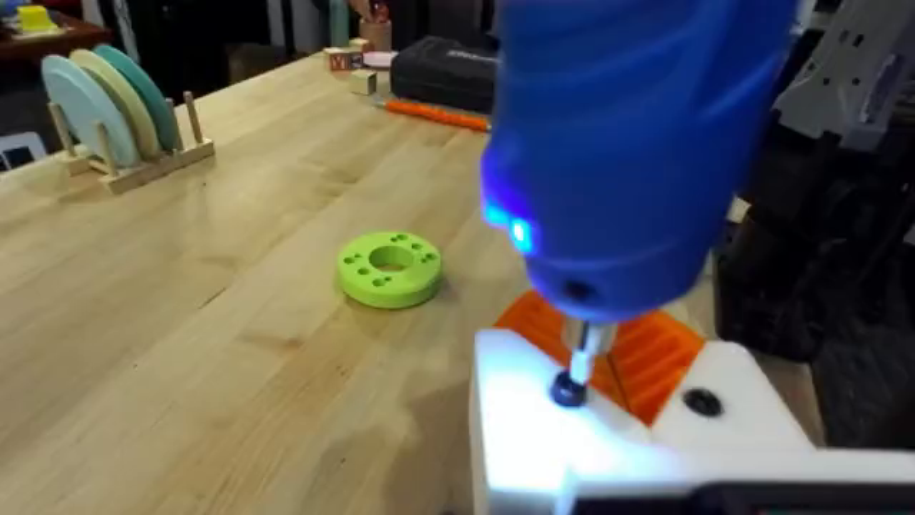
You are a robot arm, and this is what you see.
- Would the green disc at pixel column 389, row 262 go between two walls 4 centimetres apart? (yes/no)
- No
- Report the depth value at the green disc at pixel column 389, row 262. Write numbers in words.
- Forty-six centimetres
